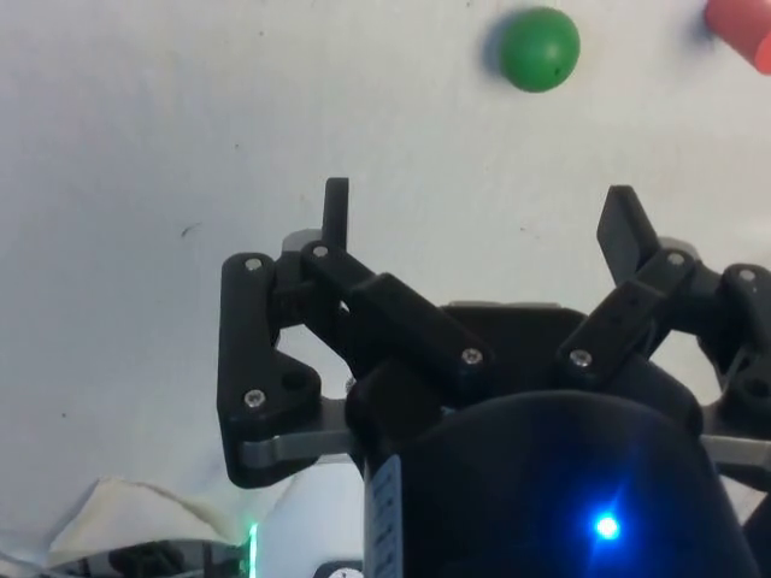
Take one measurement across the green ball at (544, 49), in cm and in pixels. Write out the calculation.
Actual span ≈ 4.1 cm
Edges: (500, 49), (580, 49)
Apparent span = 580 − 500 = 80 px
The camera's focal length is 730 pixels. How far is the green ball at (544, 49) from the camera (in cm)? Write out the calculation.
Distance from the camera = focal length × actual span / apparent span = 730 × 4.1 / 80 = 37.4 cm
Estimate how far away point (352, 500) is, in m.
0.703
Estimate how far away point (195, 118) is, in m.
0.431
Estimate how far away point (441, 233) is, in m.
0.500
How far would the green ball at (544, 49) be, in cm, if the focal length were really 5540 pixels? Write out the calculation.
Distance from the camera = focal length × actual span / apparent span = 5540 × 4.1 / 80 = 283.9 cm
